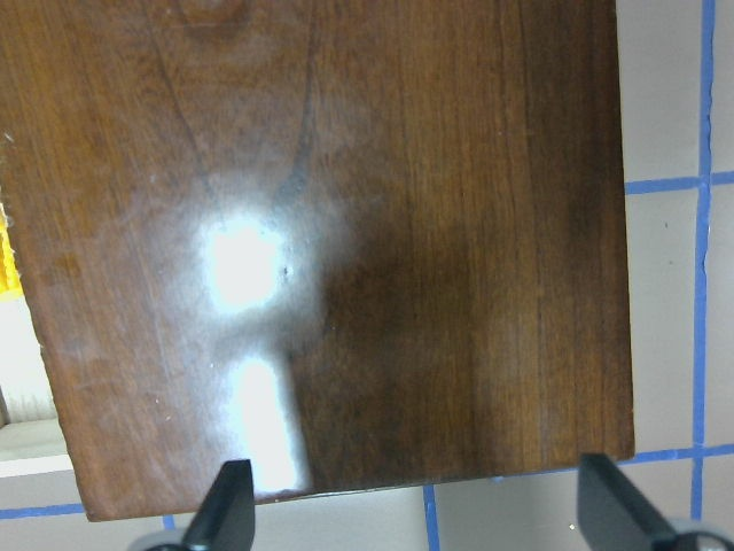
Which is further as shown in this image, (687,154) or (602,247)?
(687,154)

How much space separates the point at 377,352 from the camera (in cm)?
23.4

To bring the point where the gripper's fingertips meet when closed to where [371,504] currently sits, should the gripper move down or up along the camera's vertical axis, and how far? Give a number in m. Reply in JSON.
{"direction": "down", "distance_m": 0.149}

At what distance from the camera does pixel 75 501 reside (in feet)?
1.601

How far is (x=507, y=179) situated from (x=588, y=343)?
3.21 inches

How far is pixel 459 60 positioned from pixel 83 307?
18.8cm

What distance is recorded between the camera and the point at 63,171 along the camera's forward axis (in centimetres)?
21.8

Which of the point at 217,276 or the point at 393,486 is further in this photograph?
the point at 393,486

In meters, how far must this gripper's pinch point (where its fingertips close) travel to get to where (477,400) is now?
0.087

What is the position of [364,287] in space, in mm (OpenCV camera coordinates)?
(-3, 4, 227)

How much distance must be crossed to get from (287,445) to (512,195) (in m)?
0.149

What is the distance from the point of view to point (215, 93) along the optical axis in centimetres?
21.2

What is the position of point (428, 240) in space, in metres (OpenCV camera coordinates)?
(0.024, -0.016, 0.223)

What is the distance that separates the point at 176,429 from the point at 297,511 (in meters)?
0.285

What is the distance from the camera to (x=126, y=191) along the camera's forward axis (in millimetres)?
219

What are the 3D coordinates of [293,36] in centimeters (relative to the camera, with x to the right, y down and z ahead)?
(-3.0, -9.4, 20.7)

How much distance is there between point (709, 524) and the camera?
0.486m

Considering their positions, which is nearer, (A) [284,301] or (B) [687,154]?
(A) [284,301]

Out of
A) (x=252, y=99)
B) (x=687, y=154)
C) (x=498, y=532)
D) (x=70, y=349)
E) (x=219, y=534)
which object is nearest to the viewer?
(x=219, y=534)

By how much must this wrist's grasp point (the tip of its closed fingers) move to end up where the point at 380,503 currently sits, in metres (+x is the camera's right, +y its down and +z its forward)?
(-0.003, 0.148, 0.323)

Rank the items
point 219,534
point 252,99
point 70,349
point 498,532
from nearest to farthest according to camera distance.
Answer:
point 219,534, point 252,99, point 70,349, point 498,532

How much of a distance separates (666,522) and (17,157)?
25.3cm

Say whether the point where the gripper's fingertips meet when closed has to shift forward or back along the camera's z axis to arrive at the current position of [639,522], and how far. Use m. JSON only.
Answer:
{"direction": "back", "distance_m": 0.049}

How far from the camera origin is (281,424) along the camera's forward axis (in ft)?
0.793

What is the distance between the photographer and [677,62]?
40.7 centimetres

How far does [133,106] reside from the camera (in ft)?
0.698

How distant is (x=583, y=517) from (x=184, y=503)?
18.7 cm
